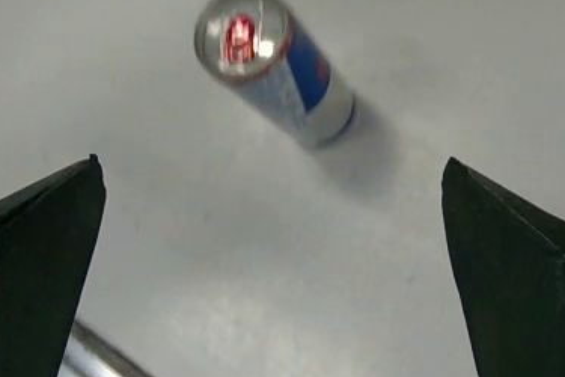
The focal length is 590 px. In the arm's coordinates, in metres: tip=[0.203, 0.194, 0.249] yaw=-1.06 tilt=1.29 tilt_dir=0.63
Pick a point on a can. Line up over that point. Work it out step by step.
Can: pixel (253, 45)
Spot straight below the gripper: (438, 273)
Gap right in the image ≈ -0.060 m
Gap up in the image ≈ 0.100 m
Image right, in the arm's axes = (cos(yaw), sin(yaw)) = (cos(-1.06), sin(-1.06)) = (0.489, -0.872)
Image up, in the arm's axes = (-sin(yaw), cos(yaw)) = (0.872, 0.489)
Move = gap right · image right + gap up · image up = -0.060 · (0.489, -0.872) + 0.100 · (0.872, 0.489) = (0.058, 0.101) m
Goal = tip + move = (0.203, 0.194) + (0.058, 0.101) = (0.261, 0.295) m
Distance to move = √(0.058² + 0.101²) = 0.116 m
Lined up before the move (within 0.02 m)? 0.116 ≥ 0.02, so no
